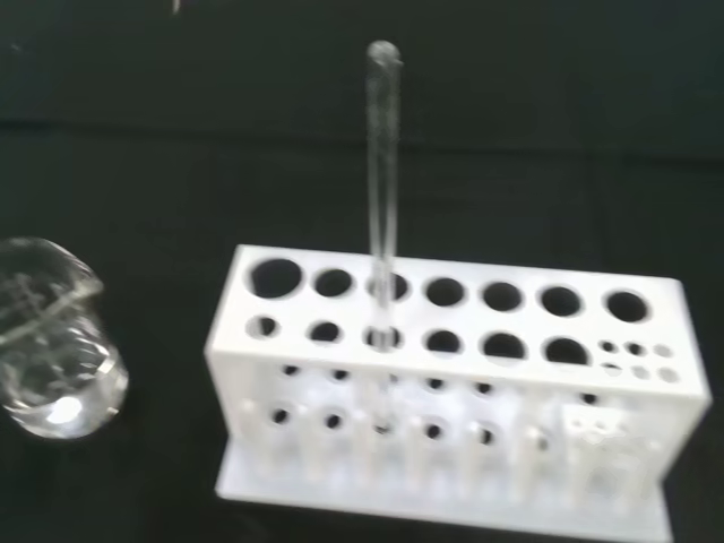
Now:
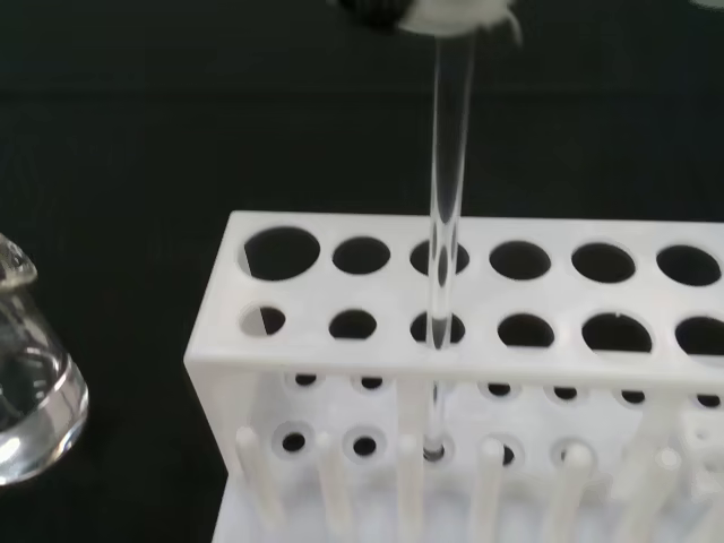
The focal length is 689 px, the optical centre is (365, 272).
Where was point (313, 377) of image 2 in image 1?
[296, 368]
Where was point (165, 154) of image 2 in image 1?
[184, 183]
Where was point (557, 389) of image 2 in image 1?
[479, 385]
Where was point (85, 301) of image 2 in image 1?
[121, 303]
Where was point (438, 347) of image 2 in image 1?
[382, 350]
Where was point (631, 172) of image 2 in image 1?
[557, 217]
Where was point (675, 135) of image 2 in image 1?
[596, 187]
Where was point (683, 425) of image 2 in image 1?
[565, 414]
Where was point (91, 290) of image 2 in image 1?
[125, 294]
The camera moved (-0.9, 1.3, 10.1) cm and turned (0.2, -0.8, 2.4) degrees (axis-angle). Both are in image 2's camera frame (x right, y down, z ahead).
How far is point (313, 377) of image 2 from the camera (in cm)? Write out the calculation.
In image 1: (296, 368)
Lens distortion: small
Without the rotation = (296, 368) rotated by (-0.2, 0.8, -2.4) degrees = (310, 373)
Disparity in y = 373 - 377 = -4 px, too small to triangulate
Estimated depth ≈ 31.7 cm
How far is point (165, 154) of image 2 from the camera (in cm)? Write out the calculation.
In image 1: (184, 183)
Lens distortion: small
Without the rotation = (184, 183) rotated by (-0.2, 0.8, -2.4) degrees = (191, 193)
Disparity in y = 193 - 154 = 39 px
Pixels from centre = 193 - 272 = -79 px
Depth = (focal length · move down - pixels from centre · move ahead) / disparity = (689 · 1.3 - (-79) · 10.1) / 39 = (895.7 - (-797.9)) / 39 = 1693.6 / 39 = 43.4 cm
